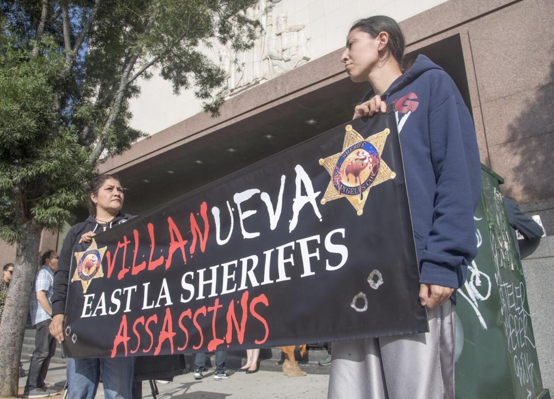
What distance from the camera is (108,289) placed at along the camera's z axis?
3.11 m

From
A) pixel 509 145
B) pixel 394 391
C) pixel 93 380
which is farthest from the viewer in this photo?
pixel 509 145

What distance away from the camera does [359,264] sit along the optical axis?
1666mm

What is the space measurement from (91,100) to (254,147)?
6.16 m

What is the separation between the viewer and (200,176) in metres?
15.2

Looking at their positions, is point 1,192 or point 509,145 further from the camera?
point 509,145

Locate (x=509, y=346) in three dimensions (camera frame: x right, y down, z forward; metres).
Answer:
(1.41, 0.89, 2.68)

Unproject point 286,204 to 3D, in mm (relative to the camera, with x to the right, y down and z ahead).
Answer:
(45, 22, 2076)

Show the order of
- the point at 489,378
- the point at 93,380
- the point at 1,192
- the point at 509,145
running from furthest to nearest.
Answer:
1. the point at 509,145
2. the point at 1,192
3. the point at 93,380
4. the point at 489,378

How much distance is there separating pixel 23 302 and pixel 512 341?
5.99 metres

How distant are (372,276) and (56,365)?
9979 mm

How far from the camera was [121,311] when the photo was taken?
2.93 metres

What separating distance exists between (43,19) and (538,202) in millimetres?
8030

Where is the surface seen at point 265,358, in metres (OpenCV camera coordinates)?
(-0.19, 2.69, 7.46)

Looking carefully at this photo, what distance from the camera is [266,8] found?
35.0ft

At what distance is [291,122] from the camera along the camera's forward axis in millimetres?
11445

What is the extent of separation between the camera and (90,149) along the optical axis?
6348 millimetres

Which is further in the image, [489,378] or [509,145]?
[509,145]

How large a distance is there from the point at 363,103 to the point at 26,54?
6.11m

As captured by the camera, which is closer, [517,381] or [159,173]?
[517,381]

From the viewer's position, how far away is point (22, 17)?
720cm

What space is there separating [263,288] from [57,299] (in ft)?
6.78

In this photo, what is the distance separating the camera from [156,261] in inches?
112
